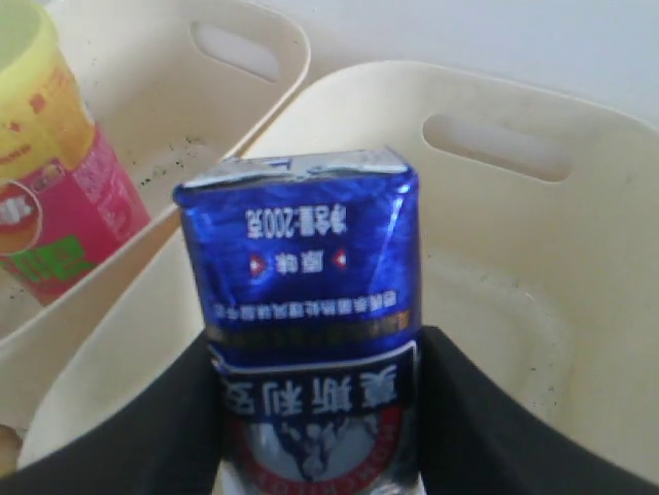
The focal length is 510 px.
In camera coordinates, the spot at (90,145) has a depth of 19.8 cm.
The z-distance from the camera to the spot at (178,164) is 40.8 cm.
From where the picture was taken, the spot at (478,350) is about 29.6 cm away.
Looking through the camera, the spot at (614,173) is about 22.8 cm away.
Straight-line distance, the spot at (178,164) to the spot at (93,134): 20.9 cm.
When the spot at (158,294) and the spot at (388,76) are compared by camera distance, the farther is the spot at (388,76).
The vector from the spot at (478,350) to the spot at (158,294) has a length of 18.9 cm.
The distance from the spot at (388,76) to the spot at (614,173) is 11.5 cm.
